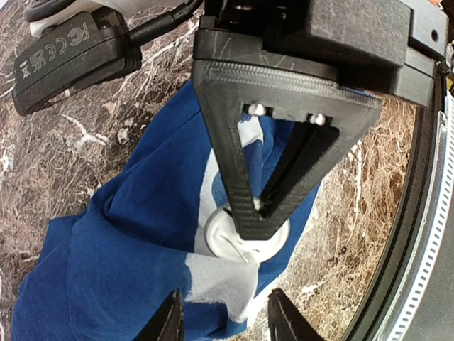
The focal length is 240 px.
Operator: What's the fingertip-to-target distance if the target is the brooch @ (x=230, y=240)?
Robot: 3.0 centimeters
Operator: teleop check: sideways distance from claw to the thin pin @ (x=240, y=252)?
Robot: 0.7 centimeters right
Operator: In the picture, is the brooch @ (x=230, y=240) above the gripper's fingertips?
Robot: yes
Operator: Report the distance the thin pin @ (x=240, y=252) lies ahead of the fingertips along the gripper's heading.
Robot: 2.7 centimeters
